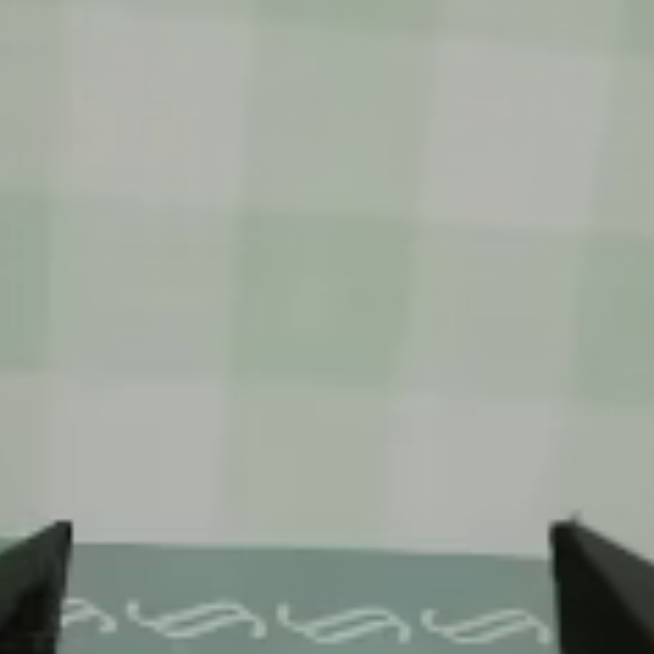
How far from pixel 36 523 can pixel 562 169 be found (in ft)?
0.494

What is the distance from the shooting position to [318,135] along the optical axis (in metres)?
0.290

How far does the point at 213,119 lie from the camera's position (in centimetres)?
28.4

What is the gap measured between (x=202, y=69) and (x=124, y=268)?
0.048 meters

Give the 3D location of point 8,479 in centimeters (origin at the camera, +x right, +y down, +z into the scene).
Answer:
(-7.5, 3.6, 29.6)

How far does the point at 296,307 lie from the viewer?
0.299 meters

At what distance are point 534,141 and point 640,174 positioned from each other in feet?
0.091

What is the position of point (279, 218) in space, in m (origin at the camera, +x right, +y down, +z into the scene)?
(-0.011, -0.025, 0.293)

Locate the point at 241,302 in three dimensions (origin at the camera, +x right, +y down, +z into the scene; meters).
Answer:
(-0.020, -0.006, 0.296)

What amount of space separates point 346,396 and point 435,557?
0.048 metres

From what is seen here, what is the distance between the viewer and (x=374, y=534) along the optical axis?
0.315m

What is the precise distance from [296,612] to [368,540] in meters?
0.026

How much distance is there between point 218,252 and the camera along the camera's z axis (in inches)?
11.50

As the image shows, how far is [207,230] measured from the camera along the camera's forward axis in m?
0.290

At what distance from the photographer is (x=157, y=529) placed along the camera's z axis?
0.305m

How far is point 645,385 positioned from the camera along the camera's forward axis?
319mm

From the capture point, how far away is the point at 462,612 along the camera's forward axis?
32.1cm

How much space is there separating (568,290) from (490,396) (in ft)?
0.104
